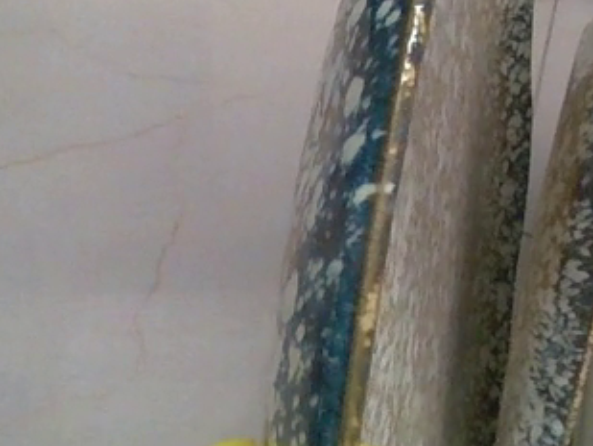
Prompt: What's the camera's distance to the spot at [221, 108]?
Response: About 0.487 m

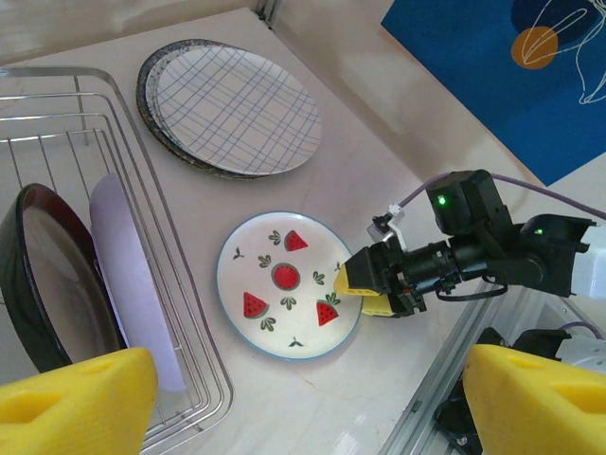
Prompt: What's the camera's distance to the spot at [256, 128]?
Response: About 0.566 m

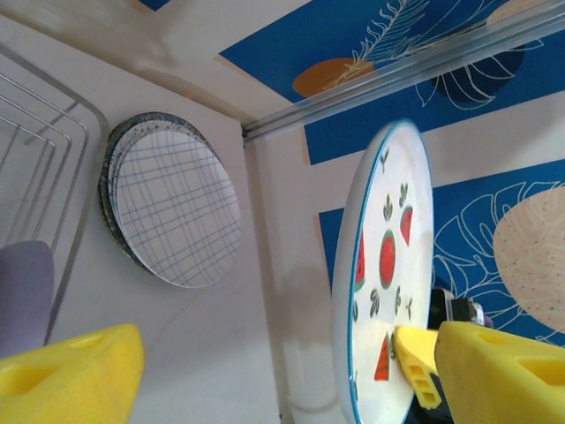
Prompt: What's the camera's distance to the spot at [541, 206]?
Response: About 0.571 m

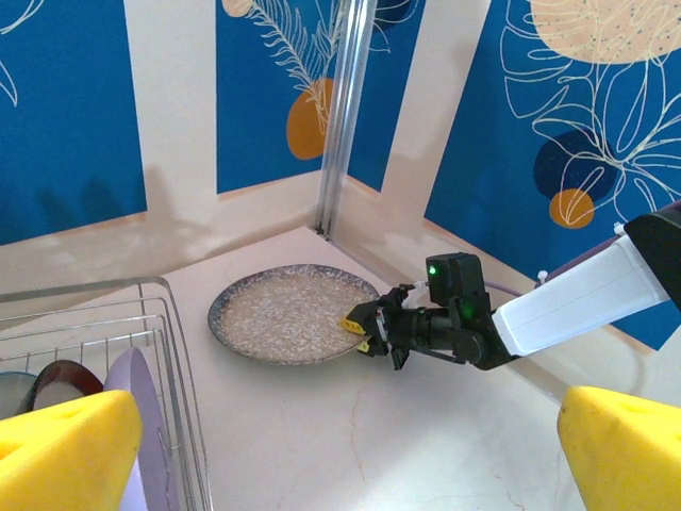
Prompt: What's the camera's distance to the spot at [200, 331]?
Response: About 0.641 m

